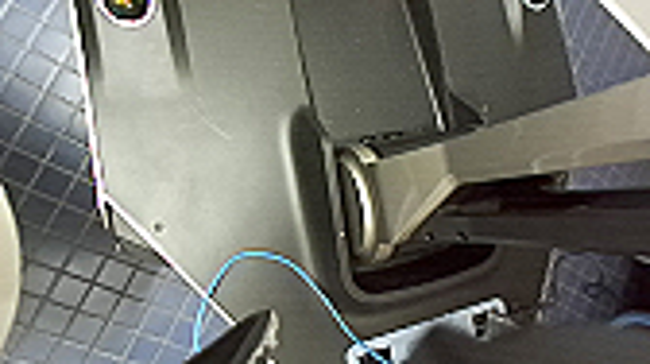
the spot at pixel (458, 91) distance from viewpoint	0.47 m
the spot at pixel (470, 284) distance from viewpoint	0.44 m
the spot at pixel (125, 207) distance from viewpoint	0.35 m
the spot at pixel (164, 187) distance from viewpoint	0.36 m
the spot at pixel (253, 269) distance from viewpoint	0.37 m
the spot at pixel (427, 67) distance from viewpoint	0.48 m
